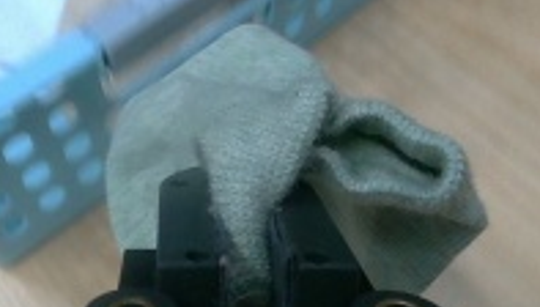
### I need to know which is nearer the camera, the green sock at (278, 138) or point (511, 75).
The green sock at (278, 138)

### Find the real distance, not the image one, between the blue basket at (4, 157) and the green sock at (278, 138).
0.09 meters

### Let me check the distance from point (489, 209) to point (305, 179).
0.12 meters

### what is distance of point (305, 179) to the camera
0.11 meters

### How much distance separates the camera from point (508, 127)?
0.22 meters

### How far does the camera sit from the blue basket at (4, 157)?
0.15 meters

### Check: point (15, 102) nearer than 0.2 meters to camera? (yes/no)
Yes

